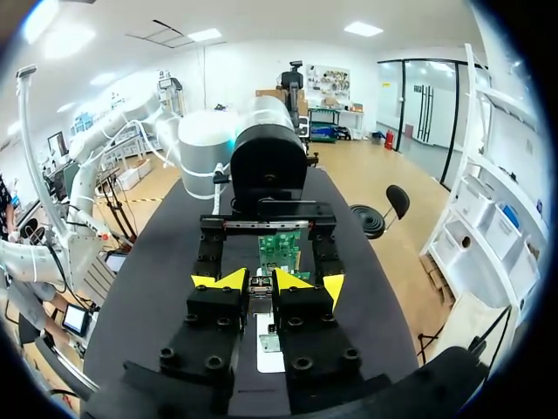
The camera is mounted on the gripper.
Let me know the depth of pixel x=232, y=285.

Pixel x=232, y=285 appears at a camera distance of 0.3 feet.

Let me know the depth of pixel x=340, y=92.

Pixel x=340, y=92 appears at a camera distance of 11.8 feet.

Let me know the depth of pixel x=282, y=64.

Pixel x=282, y=64 appears at a camera distance of 10.1 feet.

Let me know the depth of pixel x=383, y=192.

Pixel x=383, y=192 appears at a camera distance of 6.7 feet.

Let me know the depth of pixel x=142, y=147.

Pixel x=142, y=147 appears at a camera distance of 11.6 feet.

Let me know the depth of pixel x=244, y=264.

Pixel x=244, y=264 appears at a camera distance of 1.3 feet.

